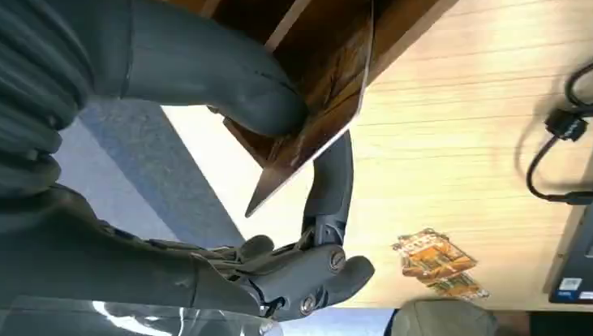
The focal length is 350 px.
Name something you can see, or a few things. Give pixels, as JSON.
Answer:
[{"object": "brown card", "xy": [325, 116]}, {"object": "box", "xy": [252, 2]}]

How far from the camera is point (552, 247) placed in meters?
0.36

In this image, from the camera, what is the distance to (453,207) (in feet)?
1.12

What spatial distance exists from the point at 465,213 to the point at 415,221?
5.0 centimetres

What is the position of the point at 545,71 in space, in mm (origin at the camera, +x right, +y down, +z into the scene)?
(172, -67, 234)

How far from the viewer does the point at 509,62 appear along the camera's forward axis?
9.23 inches

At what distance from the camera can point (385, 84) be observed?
263 mm

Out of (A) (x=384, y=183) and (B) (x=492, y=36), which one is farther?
(A) (x=384, y=183)

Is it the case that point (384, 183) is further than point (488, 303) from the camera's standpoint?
No

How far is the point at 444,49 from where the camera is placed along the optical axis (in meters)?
0.24

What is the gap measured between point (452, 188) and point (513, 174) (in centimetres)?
5.3

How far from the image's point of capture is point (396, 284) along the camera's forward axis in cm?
46.3

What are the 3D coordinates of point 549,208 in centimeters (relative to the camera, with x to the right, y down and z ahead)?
(24.2, 3.9, 32.1)

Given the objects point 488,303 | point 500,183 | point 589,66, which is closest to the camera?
point 589,66

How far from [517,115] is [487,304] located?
315 millimetres

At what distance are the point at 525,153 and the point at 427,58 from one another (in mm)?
126

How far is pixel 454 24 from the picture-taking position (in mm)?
223

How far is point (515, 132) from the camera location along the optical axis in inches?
10.71
